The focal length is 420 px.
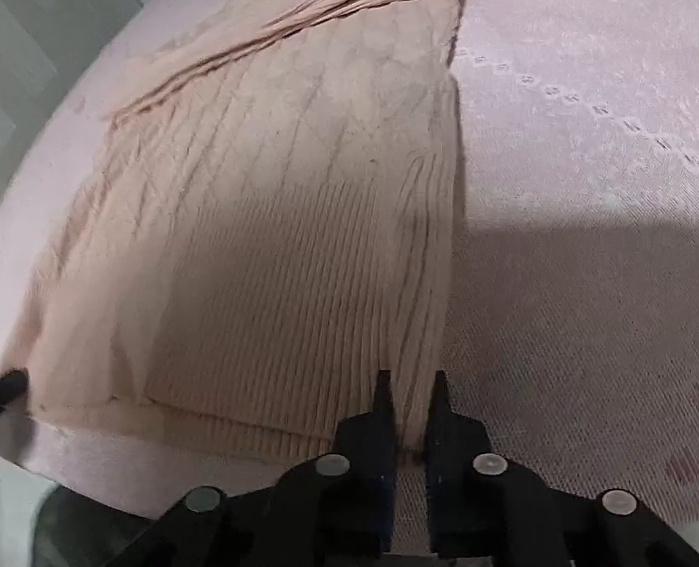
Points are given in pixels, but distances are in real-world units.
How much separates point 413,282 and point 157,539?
99 mm

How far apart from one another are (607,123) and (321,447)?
0.512 feet

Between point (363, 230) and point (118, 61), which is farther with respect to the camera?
point (118, 61)

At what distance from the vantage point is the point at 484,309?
0.118 metres

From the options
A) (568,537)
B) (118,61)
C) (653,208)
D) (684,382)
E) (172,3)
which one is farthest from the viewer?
(172,3)

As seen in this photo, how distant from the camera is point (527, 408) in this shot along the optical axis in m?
0.100

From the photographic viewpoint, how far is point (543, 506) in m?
0.059

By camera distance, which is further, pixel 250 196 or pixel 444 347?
pixel 250 196

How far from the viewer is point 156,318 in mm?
178

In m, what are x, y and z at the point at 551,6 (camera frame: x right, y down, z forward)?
(0.111, -0.163, 0.183)

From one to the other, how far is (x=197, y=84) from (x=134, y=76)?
174 millimetres

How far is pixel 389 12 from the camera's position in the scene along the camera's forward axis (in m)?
0.241

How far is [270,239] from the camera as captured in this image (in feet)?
0.560

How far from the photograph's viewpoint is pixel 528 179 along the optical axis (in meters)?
0.134

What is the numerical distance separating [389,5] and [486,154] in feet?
0.594

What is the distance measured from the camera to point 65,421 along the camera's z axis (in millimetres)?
177

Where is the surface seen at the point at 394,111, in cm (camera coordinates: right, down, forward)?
(1.9, -8.0, 18.1)

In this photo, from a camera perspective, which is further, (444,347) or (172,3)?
(172,3)

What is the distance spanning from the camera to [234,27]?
1.079 feet

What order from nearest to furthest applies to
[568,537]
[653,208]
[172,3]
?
[568,537], [653,208], [172,3]

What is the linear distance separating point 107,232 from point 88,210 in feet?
0.179

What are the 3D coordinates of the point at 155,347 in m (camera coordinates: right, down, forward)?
(-0.086, 0.028, 0.170)

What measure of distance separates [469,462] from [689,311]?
3.08 inches
